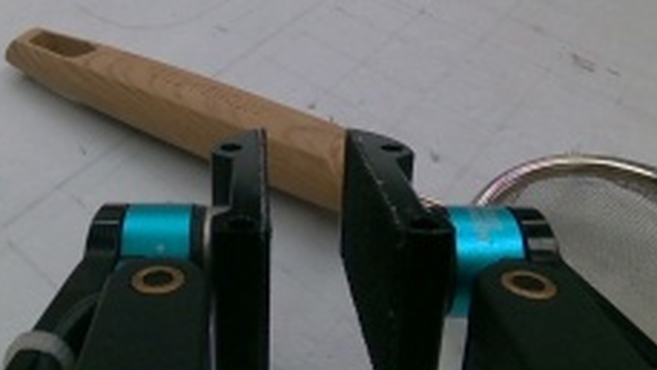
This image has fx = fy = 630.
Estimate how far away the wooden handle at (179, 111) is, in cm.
16.9
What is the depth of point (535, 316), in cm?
6.4
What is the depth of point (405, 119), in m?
0.187
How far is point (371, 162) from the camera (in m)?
0.093
